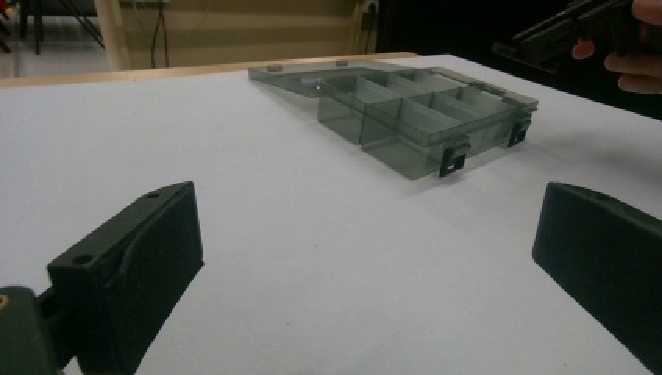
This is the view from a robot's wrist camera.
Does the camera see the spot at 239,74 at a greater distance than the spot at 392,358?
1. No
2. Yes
2
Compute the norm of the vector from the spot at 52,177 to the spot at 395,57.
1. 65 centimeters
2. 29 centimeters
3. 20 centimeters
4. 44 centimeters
1
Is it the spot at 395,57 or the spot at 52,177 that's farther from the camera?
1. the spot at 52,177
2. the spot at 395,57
2
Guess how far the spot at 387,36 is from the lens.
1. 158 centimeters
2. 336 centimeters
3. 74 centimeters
1
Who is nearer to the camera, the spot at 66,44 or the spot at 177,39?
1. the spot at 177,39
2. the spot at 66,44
1
